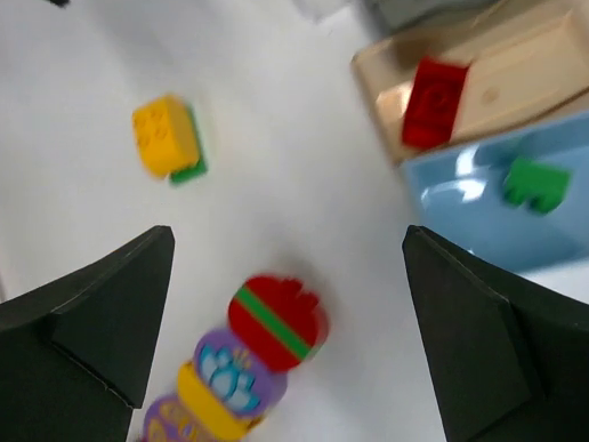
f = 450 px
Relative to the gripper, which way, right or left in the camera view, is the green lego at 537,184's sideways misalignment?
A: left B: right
B
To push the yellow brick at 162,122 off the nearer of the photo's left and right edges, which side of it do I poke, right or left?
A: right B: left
A
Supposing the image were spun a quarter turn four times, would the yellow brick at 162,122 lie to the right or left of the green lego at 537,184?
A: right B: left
B
